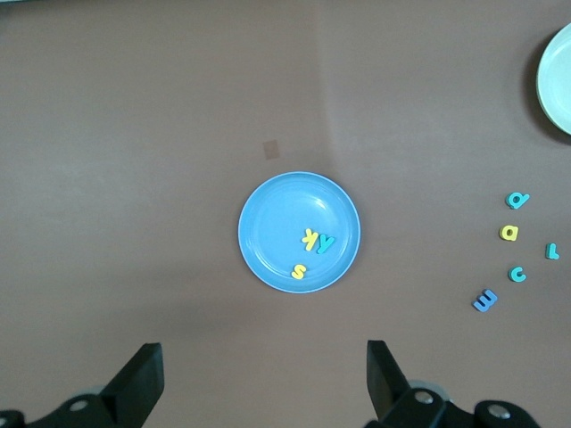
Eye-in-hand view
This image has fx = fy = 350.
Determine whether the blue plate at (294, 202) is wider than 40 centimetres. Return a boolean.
False
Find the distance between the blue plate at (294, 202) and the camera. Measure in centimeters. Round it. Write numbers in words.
Fifty-seven centimetres
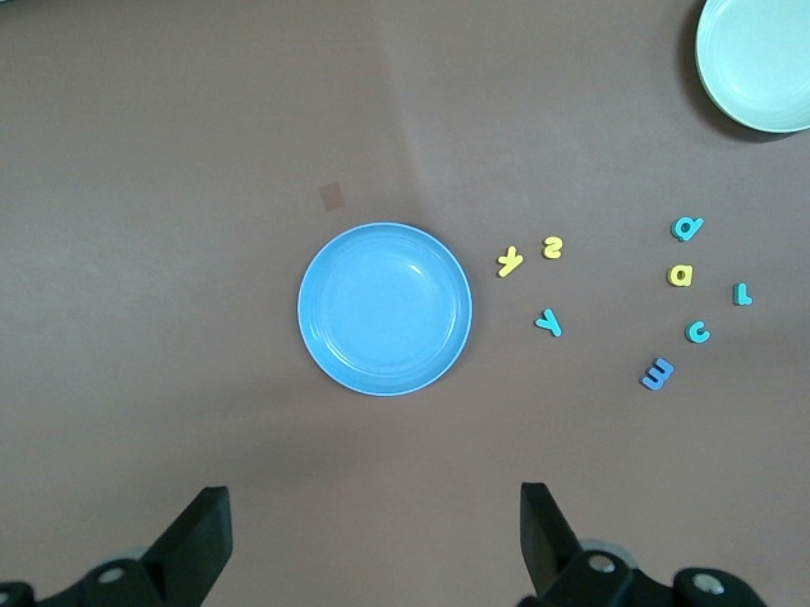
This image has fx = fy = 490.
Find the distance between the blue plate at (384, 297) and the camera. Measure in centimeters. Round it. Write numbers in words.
Fifty-seven centimetres
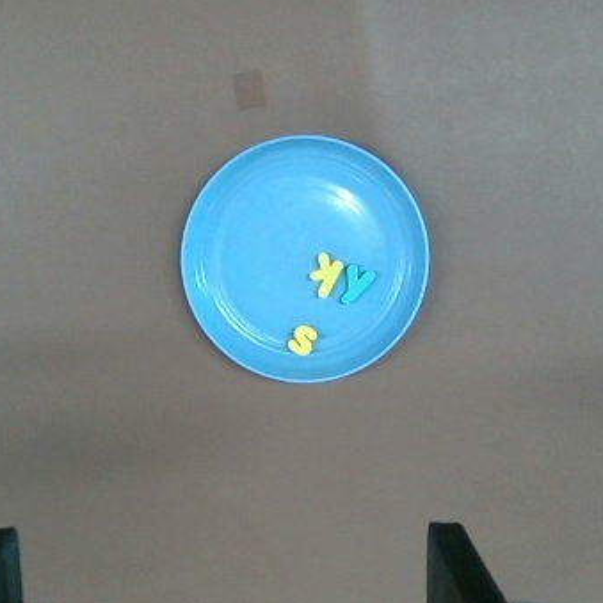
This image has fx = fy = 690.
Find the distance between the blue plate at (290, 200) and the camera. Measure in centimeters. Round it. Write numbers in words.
Fifty-six centimetres
